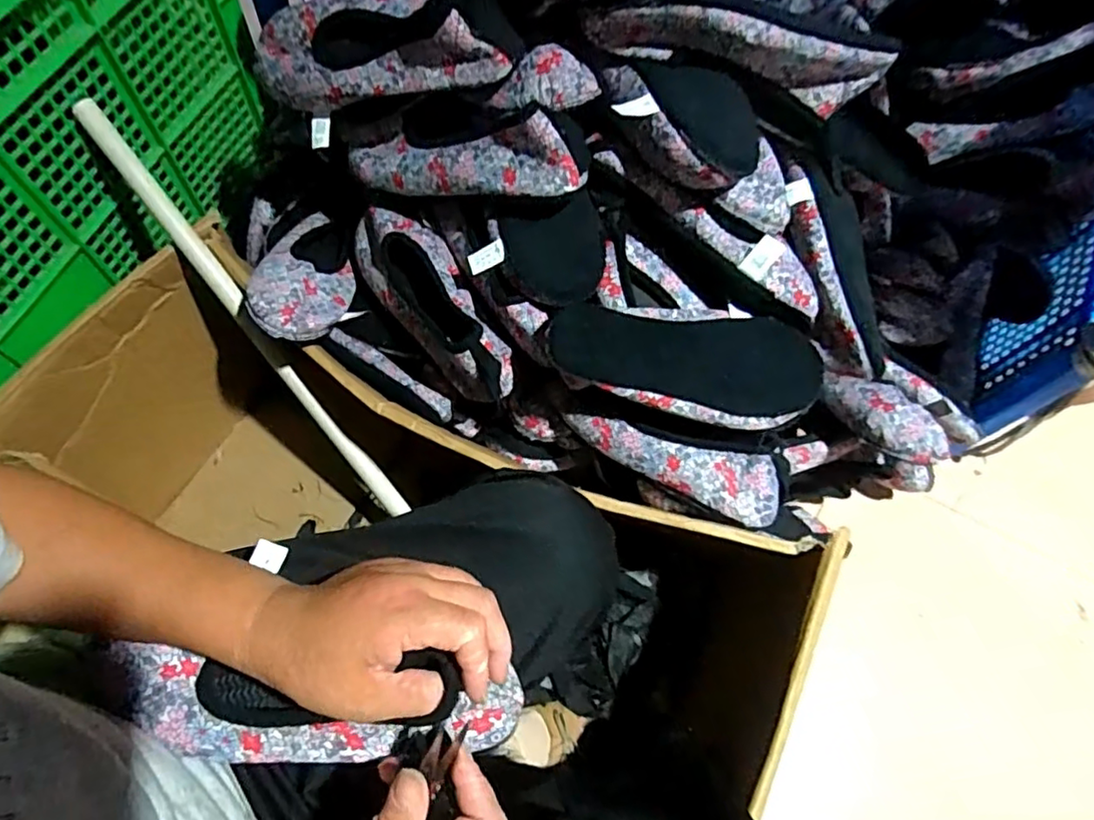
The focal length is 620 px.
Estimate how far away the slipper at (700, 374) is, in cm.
54.4
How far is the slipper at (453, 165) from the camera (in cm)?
55.5
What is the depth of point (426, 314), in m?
0.570
